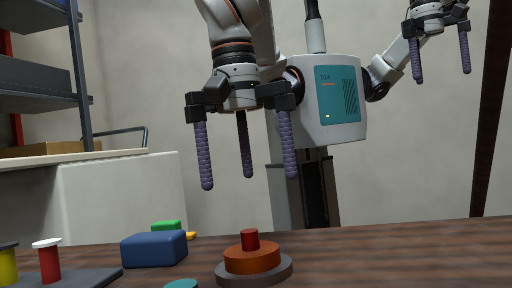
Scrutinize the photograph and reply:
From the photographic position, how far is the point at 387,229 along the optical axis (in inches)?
25.45

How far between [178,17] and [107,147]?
135.4 cm

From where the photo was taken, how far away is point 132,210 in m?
1.964

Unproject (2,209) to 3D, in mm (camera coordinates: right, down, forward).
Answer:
(-1095, 283, 1554)

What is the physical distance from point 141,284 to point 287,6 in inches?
112.39

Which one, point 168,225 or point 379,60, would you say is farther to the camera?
point 379,60

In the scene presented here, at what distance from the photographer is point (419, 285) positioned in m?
0.409

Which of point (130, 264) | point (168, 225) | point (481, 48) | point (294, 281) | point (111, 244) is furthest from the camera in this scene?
point (481, 48)

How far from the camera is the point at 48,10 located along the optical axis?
2.139 meters

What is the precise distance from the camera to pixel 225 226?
3.178 meters

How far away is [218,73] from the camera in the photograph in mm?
498

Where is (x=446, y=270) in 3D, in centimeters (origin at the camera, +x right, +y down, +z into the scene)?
(23.3, 15.5, 44.0)

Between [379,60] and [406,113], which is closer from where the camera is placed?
[379,60]

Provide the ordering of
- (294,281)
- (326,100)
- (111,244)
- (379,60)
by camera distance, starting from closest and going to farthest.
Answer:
(294,281), (111,244), (326,100), (379,60)

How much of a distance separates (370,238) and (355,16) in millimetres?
2640

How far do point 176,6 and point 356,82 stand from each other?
2.460 m

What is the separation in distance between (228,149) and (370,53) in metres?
1.415

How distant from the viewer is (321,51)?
122.4 centimetres

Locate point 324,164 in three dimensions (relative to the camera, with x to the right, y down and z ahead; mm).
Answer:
(265, 79, 1392)

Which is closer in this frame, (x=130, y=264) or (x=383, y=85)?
(x=130, y=264)

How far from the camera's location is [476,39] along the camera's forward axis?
270.5cm

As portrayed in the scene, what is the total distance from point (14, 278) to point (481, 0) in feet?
10.591

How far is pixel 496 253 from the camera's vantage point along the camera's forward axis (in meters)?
0.473
